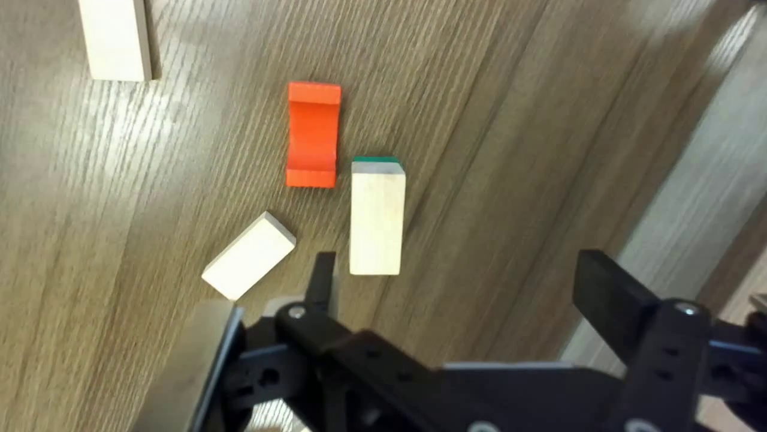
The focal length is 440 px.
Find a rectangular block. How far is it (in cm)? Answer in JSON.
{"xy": [377, 222], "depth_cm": 25.7}
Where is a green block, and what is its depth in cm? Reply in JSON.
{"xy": [377, 159], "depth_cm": 28.9}
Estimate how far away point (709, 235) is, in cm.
34.4
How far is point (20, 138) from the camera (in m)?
0.264
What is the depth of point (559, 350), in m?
0.370
